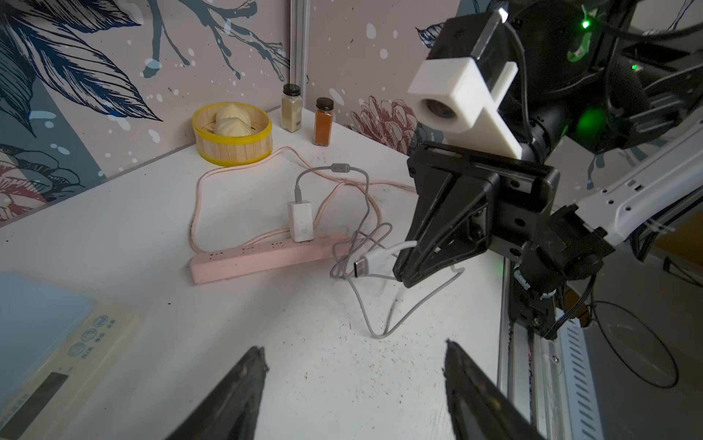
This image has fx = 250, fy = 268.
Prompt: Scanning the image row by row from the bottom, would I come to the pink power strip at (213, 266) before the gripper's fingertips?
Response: No

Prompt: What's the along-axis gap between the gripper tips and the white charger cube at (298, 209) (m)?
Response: 0.278 metres

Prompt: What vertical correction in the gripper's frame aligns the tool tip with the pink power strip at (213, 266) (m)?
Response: Down by 0.123 metres

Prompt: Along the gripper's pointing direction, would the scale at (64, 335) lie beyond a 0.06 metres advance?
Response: Yes

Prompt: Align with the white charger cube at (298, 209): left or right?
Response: Left

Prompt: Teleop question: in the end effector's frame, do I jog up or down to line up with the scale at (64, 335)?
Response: Down

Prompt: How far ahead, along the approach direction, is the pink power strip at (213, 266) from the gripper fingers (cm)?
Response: 20.9 centimetres

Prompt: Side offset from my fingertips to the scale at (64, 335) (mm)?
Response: Left by 302 millimetres

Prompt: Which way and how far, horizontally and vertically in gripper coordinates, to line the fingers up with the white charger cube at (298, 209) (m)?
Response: Left by 0.078 metres / down by 0.076 metres

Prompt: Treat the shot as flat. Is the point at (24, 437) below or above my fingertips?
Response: Below

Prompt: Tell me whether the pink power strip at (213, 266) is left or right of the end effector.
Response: Left

